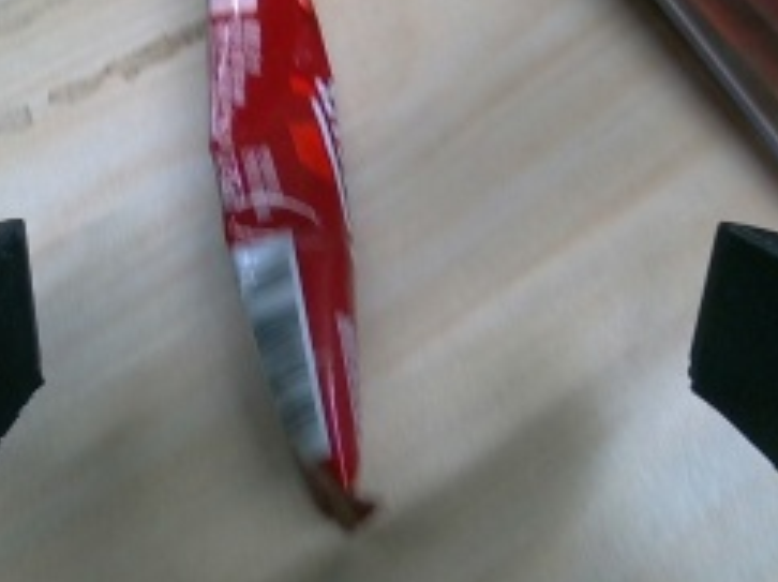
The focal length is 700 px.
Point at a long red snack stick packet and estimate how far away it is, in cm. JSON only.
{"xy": [274, 143], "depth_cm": 11.0}
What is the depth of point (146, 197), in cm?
12.5
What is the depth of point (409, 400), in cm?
11.2
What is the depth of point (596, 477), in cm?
10.7
